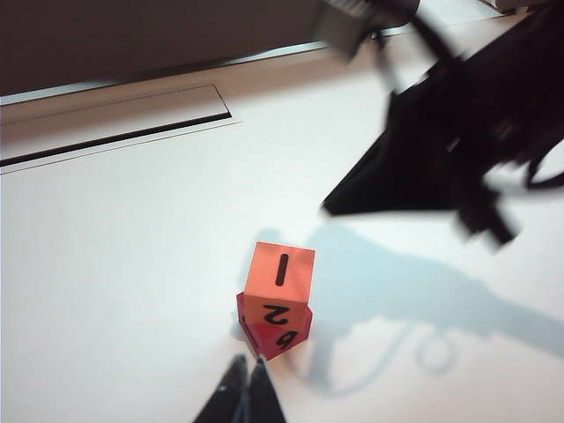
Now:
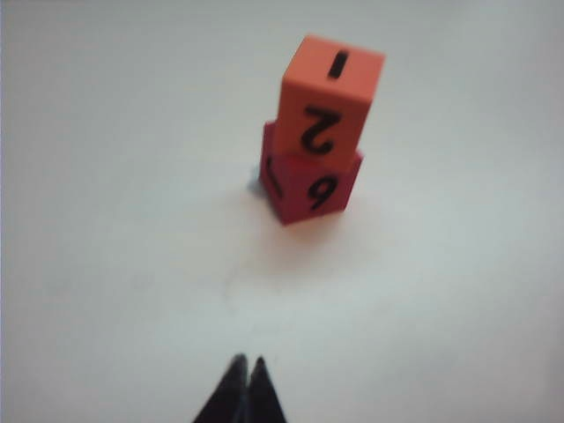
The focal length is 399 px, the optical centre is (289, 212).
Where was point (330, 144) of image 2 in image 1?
[285, 320]
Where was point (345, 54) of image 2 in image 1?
[286, 257]
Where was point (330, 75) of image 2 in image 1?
[277, 282]
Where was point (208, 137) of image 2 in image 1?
[194, 289]
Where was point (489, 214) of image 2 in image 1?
[415, 320]
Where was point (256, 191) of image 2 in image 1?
[238, 335]
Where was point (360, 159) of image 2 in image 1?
[311, 314]
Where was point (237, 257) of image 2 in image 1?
hidden
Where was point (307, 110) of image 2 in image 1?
[265, 306]
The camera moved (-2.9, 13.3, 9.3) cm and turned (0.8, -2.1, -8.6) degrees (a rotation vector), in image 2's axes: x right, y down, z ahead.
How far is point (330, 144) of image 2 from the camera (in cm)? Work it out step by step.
Match in image 1: (285, 320)
Lens distortion: small
Corrected for the turn = (285, 320) rotated by (-0.8, 2.1, 8.6) degrees = (283, 325)
Parallax in y = 325 - 144 = 181 px
Pixels from centre = 325 - 212 = 113 px
Depth = (focal length × move down - pixels from centre × move ahead) / parallax = (399 × 13.3 - 113 × 9.3) / 181 = (5306.7 - 1050.9) / 181 = 4255.8 / 181 = 23.5 cm
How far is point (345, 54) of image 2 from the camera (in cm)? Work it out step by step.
Match in image 1: (286, 257)
Lens distortion: small
Corrected for the turn = (286, 257) rotated by (-0.8, 2.1, 8.6) degrees = (293, 263)
Parallax in y = 263 - 54 = 209 px
Pixels from centre = 263 - 212 = 51 px
Depth = (focal length × move down - pixels from centre × move ahead) / parallax = (399 × 13.3 - 51 × 9.3) / 209 = (5306.7 - 474.3) / 209 = 4832.4 / 209 = 23.1 cm
